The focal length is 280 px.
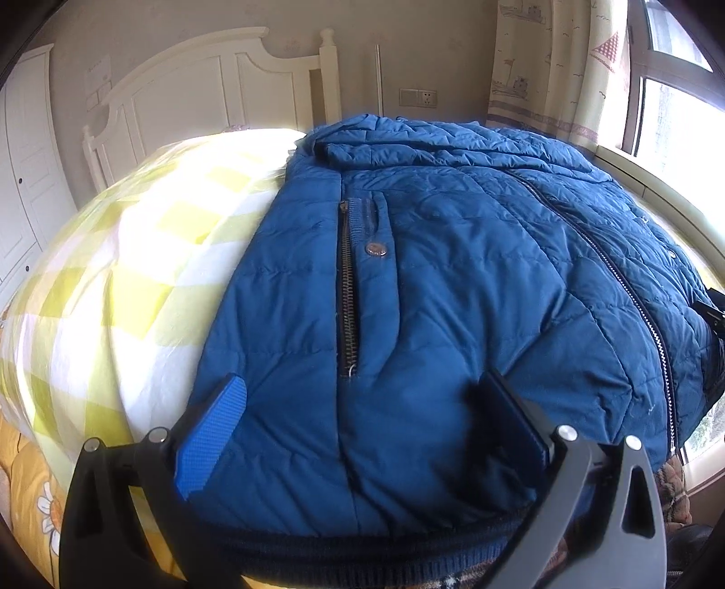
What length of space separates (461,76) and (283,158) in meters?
1.081

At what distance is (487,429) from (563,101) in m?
0.881

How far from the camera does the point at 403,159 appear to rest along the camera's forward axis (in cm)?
28.5

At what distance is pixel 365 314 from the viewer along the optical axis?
127 millimetres

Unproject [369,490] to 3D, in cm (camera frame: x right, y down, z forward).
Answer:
(0.3, 6.1, 7.3)

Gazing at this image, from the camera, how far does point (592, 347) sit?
92mm

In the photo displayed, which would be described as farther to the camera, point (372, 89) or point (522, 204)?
point (372, 89)

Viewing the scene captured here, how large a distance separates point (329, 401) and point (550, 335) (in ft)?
0.314

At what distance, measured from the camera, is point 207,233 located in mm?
229

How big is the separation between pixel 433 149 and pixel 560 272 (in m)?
0.242

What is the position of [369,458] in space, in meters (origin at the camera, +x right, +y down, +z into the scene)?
(0.002, 0.051, 0.080)

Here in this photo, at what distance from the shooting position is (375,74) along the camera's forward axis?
91.2 cm

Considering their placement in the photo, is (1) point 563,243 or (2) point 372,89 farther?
(2) point 372,89

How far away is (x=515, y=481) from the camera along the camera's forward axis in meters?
0.068

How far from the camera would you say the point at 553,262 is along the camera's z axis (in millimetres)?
140

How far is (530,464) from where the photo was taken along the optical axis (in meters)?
0.060

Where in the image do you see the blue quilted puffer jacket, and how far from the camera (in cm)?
(453,282), 13.4 cm

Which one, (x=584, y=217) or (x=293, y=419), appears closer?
(x=293, y=419)
